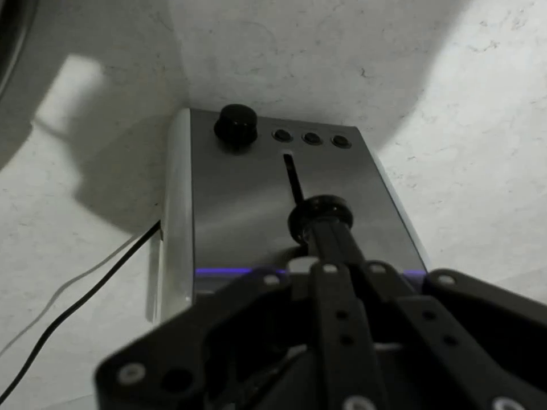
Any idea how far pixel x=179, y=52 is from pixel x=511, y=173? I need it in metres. Close to 0.345 m.
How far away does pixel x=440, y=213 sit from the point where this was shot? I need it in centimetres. It's about 46.3 cm away.
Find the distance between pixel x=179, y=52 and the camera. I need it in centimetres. Estimated at 29.0 cm.
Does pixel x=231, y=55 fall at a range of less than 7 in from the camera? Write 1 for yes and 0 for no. 0
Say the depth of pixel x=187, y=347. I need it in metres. Approximately 0.092 m.
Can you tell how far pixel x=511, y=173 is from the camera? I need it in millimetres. 434 mm, roughly.
